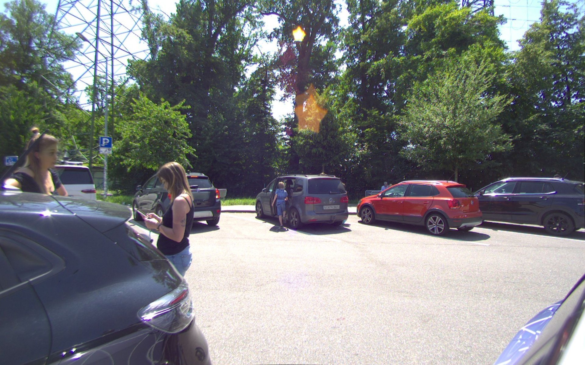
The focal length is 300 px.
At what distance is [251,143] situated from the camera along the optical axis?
28056mm

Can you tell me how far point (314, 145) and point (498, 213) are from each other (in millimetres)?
10609

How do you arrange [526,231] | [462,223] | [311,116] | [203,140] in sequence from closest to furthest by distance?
[462,223]
[526,231]
[311,116]
[203,140]

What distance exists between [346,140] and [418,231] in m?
10.2

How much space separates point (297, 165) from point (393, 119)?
383 inches

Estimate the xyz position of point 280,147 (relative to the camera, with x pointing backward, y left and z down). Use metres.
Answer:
(-31.81, 0.89, -3.17)

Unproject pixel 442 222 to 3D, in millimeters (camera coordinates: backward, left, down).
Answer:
(-8230, -4177, 1134)

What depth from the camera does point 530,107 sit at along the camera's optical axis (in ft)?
71.1

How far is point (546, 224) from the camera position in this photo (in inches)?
348

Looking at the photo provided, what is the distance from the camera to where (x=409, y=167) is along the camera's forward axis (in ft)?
76.2

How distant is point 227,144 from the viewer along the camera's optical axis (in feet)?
89.7

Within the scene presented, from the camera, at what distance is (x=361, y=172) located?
84.0ft

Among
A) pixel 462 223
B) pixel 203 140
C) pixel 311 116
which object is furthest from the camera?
pixel 203 140

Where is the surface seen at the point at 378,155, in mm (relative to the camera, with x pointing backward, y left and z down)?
(-25103, -7496, -1899)

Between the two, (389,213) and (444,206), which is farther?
(389,213)

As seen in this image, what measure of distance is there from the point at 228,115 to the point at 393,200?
2215cm

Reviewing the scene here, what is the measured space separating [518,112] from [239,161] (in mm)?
24845

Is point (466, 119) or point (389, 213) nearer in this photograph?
point (389, 213)

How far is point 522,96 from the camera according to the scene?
68.1ft

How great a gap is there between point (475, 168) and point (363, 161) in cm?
781

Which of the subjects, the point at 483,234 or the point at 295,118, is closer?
the point at 483,234

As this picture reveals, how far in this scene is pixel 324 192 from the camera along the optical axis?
8844 mm

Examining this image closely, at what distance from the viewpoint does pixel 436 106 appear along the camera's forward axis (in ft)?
59.8
